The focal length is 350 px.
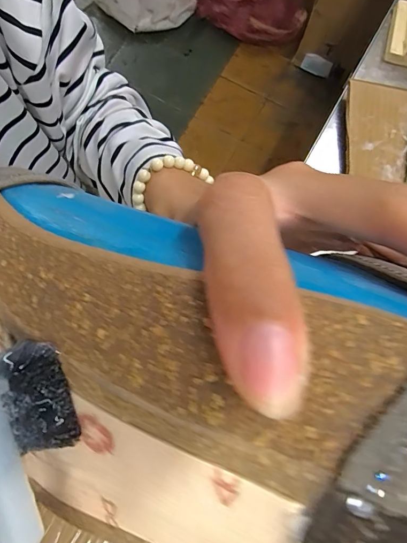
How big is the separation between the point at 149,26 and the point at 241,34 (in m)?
0.36

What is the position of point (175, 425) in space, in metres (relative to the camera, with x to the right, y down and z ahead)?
(-0.006, 0.029, 0.068)

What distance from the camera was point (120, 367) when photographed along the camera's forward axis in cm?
7.2

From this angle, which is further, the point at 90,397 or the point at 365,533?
the point at 90,397

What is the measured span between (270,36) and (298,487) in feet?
5.21

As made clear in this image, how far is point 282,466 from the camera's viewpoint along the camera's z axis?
2.37 inches

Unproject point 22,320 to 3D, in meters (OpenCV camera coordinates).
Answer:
(-0.040, 0.011, 0.076)

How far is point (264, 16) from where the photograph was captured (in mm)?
1294

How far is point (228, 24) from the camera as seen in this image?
1.34m

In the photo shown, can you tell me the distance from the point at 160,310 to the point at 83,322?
0.67 inches

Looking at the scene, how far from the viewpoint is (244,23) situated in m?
1.32

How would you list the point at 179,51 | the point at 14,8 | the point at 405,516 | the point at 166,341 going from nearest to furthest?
1. the point at 405,516
2. the point at 166,341
3. the point at 14,8
4. the point at 179,51

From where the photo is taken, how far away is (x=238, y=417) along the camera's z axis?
6.4 cm

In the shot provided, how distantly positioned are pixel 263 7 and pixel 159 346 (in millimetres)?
1588

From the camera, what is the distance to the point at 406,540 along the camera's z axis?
0.05 meters

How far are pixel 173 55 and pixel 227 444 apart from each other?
155.5cm

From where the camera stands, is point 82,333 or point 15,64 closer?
point 82,333

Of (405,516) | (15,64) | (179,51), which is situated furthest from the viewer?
(179,51)

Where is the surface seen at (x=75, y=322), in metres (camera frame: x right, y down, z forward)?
(-0.028, 0.011, 0.075)

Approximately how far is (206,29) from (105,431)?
5.127 feet

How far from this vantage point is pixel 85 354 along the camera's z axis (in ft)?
0.24

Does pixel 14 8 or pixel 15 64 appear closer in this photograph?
pixel 14 8

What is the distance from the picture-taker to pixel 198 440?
0.220 ft
